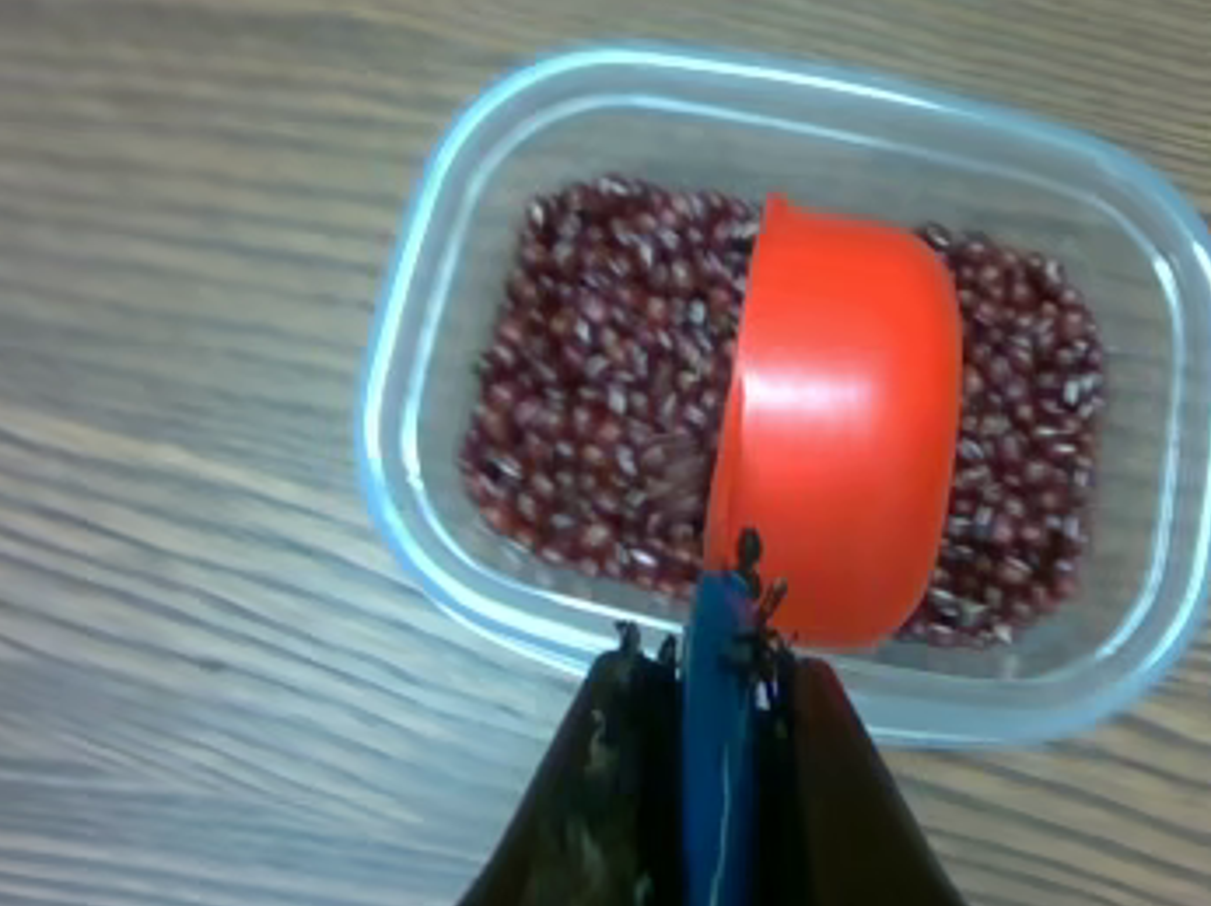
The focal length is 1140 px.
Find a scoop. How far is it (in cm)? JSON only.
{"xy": [834, 473], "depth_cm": 13.7}
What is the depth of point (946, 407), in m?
0.14
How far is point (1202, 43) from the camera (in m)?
0.31
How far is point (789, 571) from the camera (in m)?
0.14
